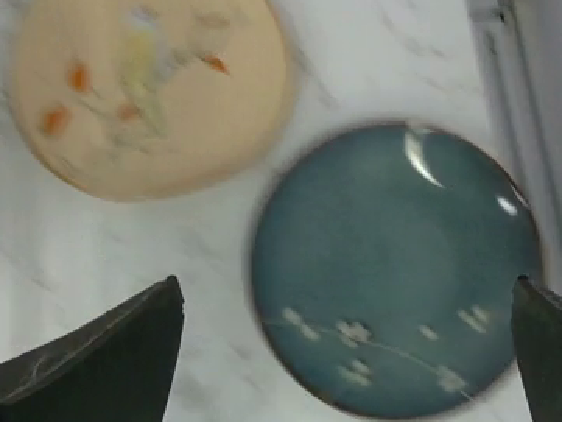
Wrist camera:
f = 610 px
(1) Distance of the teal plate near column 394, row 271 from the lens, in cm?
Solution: The depth is 44.1 centimetres.
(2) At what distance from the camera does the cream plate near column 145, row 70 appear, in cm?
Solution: 47.9 centimetres from the camera.
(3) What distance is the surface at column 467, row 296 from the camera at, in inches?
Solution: It's roughly 17.1 inches from the lens.
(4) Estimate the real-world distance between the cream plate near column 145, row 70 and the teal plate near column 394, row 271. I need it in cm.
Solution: The distance is about 24.3 centimetres.
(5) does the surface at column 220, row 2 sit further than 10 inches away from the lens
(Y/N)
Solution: Y
